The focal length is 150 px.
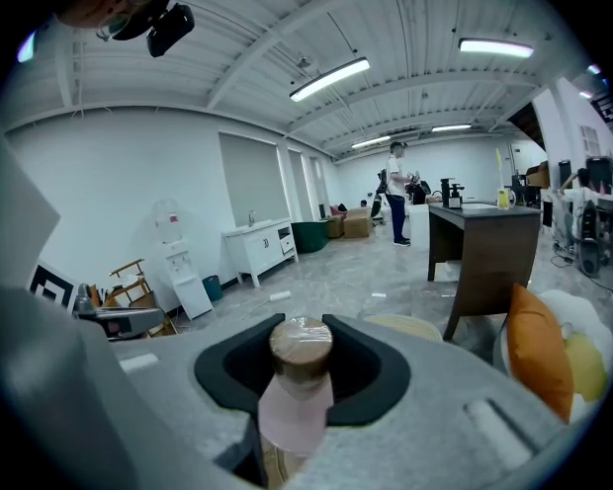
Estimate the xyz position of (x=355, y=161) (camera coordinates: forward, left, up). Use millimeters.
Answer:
(4349, -1607, 2729)

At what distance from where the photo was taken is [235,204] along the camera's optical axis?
2.156 metres

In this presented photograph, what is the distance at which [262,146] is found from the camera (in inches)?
103.48

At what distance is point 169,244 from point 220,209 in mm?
898

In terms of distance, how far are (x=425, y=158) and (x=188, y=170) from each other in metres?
5.529

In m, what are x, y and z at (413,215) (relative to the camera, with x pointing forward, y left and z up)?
(1.968, -1.640, 0.438)

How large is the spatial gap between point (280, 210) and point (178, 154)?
6.719 ft

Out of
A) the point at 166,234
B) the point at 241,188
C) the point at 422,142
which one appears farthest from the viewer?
the point at 422,142

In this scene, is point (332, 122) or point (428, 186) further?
point (428, 186)

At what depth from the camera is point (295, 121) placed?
258.9 cm

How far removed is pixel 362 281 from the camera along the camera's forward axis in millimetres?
1520

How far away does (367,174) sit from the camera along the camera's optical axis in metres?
4.282

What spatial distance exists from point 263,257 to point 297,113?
9.199 feet

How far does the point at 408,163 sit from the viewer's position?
3588mm

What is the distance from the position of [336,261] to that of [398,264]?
0.873 meters

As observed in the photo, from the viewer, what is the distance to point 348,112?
2.460m

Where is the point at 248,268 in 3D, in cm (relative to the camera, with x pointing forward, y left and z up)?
(181.5, 73.5, -29.8)

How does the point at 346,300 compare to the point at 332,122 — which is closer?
the point at 346,300

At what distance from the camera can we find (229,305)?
1.486 metres

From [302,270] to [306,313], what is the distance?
954mm

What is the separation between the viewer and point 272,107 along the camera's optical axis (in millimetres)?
2000

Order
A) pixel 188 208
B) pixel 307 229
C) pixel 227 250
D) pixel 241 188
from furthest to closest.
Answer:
pixel 307 229, pixel 241 188, pixel 227 250, pixel 188 208

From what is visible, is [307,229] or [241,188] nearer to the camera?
[241,188]
